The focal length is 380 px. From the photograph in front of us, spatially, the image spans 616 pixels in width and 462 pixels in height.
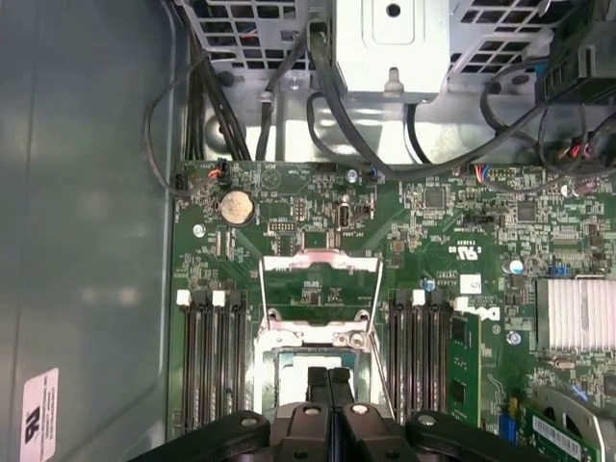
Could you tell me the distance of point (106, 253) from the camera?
0.16 metres

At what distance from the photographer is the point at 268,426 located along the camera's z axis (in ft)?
0.34

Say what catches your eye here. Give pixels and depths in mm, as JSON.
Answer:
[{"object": "cpu cover", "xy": [323, 257], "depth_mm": 233}]

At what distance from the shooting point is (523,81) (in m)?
0.25

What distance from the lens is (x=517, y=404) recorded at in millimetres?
220

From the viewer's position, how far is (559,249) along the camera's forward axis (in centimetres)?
23.6

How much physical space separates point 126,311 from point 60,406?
0.06 metres

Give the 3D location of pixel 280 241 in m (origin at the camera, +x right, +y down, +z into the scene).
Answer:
(-0.015, 0.004, 0.237)

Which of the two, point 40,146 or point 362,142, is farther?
point 362,142

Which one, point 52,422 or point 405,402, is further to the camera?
point 405,402

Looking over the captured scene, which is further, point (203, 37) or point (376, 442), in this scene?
point (203, 37)

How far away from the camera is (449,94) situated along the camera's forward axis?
257 millimetres

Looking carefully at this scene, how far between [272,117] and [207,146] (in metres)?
0.05

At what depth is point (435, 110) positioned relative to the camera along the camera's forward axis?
0.26m

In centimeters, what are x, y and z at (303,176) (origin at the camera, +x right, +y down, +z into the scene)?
(-0.1, -3.7, 24.0)

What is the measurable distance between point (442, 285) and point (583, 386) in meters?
0.11

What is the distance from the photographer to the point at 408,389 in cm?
22.9

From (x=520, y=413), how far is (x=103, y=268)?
0.760 feet
